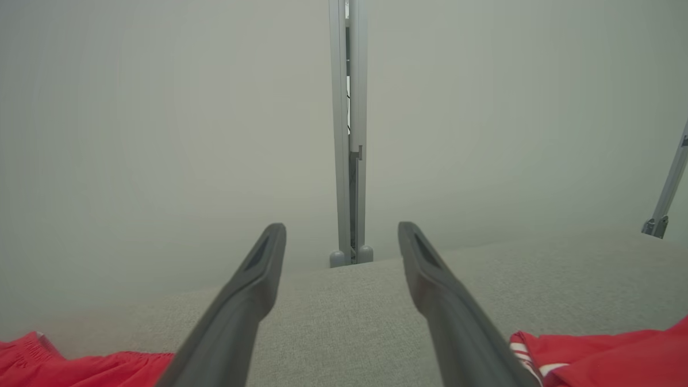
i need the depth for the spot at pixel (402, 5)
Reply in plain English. The camera is separated from the spot at pixel (402, 5) by 0.582 meters.
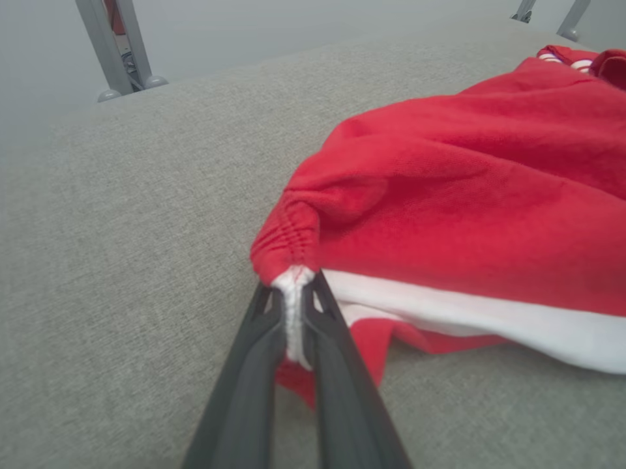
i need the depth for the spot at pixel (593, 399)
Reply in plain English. The camera is separated from the spot at pixel (593, 399) by 0.134 meters.
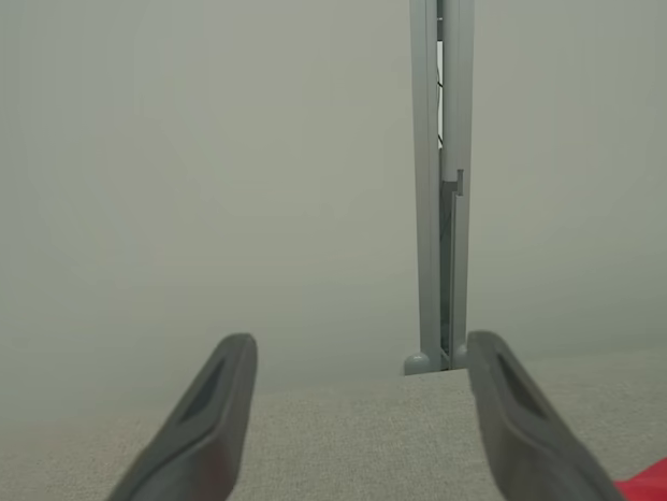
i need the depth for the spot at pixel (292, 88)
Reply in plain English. The camera is separated from the spot at pixel (292, 88) by 0.660 meters.
